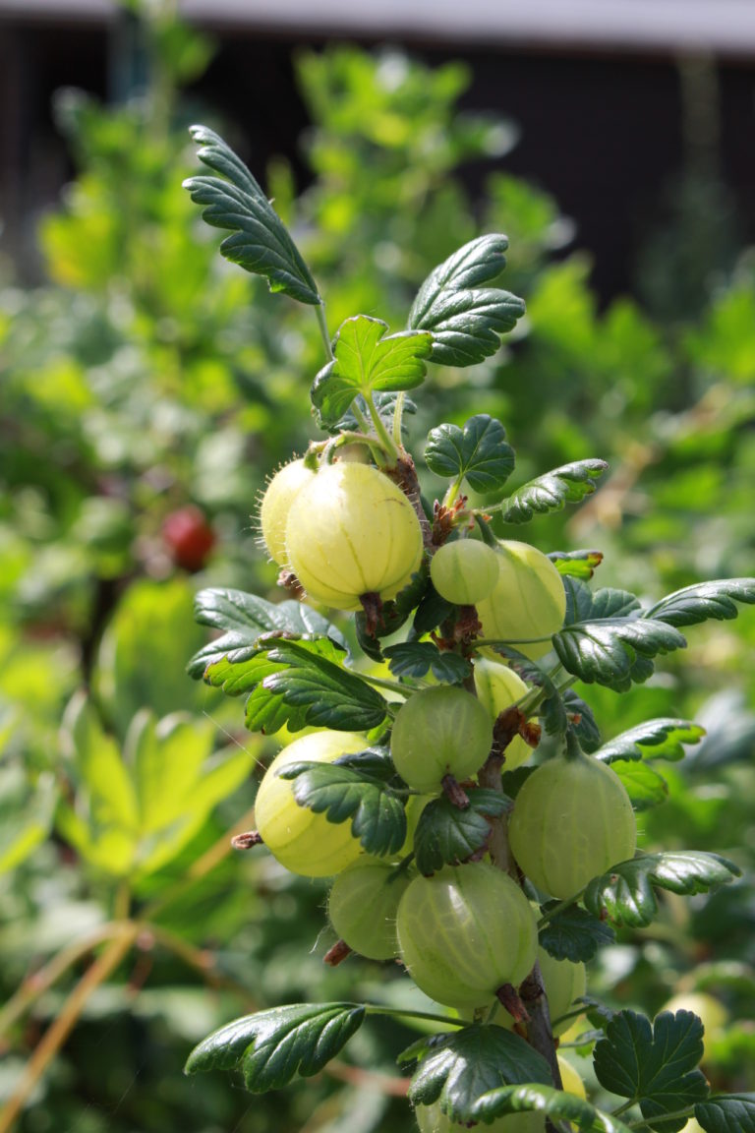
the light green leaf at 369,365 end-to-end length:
1.9 centimeters
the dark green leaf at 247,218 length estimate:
3.0 centimeters
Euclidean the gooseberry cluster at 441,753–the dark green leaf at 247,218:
8.2 centimeters
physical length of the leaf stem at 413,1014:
1.5 centimeters
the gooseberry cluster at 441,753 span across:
5.0 centimeters
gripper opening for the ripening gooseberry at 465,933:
1.9 centimeters
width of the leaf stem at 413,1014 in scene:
0.1 centimeters
